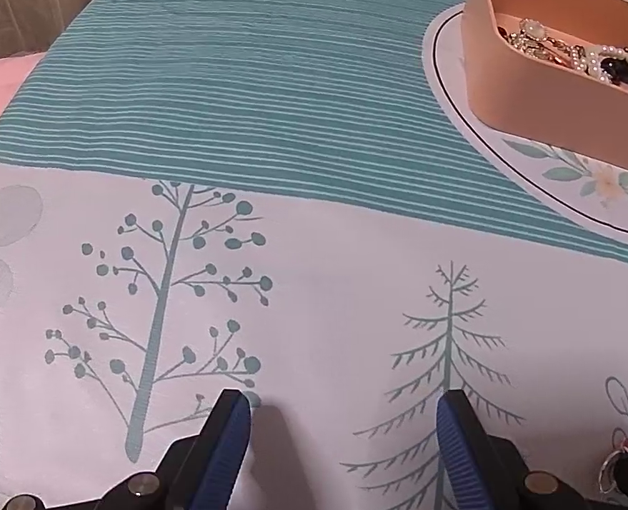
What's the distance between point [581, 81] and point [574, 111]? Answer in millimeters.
19
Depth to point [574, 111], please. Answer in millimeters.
169
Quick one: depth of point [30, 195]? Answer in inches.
6.7
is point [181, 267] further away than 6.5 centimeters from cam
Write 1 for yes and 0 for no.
1
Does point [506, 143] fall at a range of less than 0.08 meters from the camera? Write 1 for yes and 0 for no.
0
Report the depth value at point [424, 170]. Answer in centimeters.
17.9
